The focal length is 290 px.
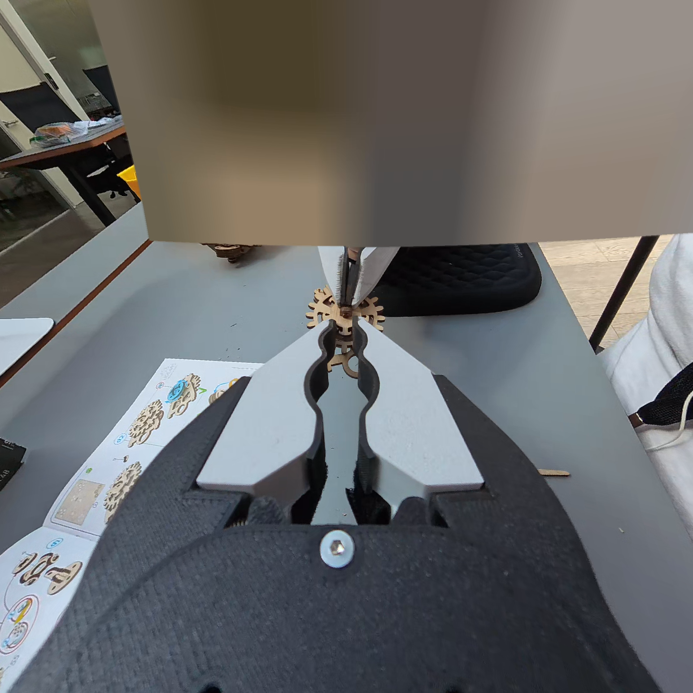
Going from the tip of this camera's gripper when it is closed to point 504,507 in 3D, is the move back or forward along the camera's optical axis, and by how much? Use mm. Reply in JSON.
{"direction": "back", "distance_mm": 93}

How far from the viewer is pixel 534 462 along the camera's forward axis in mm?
179

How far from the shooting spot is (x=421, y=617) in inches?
1.68

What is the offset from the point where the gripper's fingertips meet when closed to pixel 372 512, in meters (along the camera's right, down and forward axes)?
(0.016, 0.115, 0.023)

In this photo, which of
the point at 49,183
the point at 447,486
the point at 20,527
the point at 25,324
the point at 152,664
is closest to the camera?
the point at 152,664

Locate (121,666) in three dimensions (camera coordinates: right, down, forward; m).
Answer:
(-0.030, 0.043, 0.039)

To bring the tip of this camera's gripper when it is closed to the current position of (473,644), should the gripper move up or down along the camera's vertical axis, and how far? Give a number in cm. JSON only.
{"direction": "down", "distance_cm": 5.6}

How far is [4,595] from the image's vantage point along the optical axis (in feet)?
0.553

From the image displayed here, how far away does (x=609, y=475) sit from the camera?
167mm

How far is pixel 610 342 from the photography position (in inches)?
41.36

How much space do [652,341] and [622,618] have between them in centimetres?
20.4

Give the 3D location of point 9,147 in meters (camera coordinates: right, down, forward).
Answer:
(-3.708, -2.190, 3.200)

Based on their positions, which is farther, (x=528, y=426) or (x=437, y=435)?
(x=528, y=426)

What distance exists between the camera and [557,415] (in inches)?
7.65

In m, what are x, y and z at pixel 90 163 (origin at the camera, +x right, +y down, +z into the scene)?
(-1.671, -1.195, 1.900)

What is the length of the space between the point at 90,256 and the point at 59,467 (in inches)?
17.51

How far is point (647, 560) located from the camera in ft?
0.465

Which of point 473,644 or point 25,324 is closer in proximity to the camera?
point 473,644

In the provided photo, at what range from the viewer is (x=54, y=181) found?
3.602 metres

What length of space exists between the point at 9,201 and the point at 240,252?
219.31 inches

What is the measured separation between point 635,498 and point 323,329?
0.632ft

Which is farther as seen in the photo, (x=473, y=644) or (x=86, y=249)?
(x=86, y=249)

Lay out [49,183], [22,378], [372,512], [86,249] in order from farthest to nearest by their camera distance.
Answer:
1. [49,183]
2. [86,249]
3. [22,378]
4. [372,512]

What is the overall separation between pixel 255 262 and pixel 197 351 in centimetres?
15.8

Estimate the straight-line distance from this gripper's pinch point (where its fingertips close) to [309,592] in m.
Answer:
0.120

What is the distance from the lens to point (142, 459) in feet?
0.741

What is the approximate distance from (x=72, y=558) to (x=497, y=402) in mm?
296
